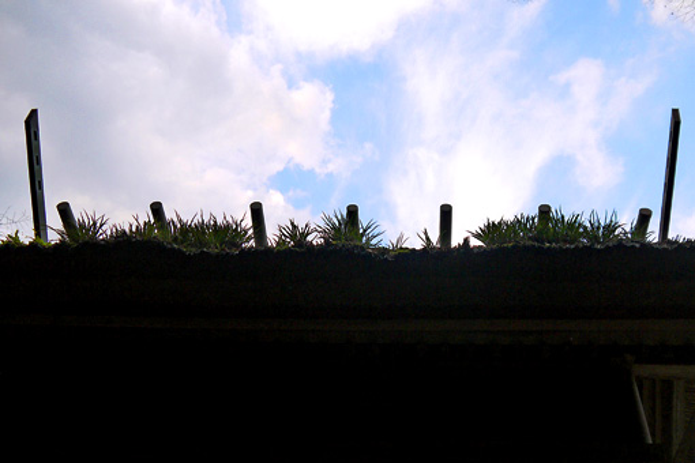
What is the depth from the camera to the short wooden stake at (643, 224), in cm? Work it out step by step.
Edge pixels: (646, 207), (638, 240)
True size across the line of sight ≈ 20.2 cm
Apparent size = sqrt((646 - 638)^2 + (240 - 207)^2) = 34 px
Focal length ≈ 530 px
Distance from the camera = focal length * true size / apparent size = 530 * 20.2 / 34 = 314.9 cm
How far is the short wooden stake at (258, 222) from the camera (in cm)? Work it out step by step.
Edge pixels: (255, 201), (262, 248)
True size across the line of sight ≈ 28.2 cm
Apparent size = sqrt((262 - 255)^2 + (248 - 201)^2) = 48 px
Distance from the camera = focal length * true size / apparent size = 530 * 28.2 / 48 = 311.4 cm
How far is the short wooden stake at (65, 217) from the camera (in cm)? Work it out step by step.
Edge pixels: (61, 201), (74, 238)
True size across the line of sight ≈ 24.4 cm
Apparent size = sqrt((74 - 61)^2 + (238 - 201)^2) = 39 px
Distance from the camera = focal length * true size / apparent size = 530 * 24.4 / 39 = 331.6 cm
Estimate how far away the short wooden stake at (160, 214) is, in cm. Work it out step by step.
Edge pixels: (155, 201), (162, 231)
True size across the line of sight ≈ 18.8 cm
Apparent size = sqrt((162 - 155)^2 + (231 - 201)^2) = 31 px
Distance from the camera = focal length * true size / apparent size = 530 * 18.8 / 31 = 321.4 cm
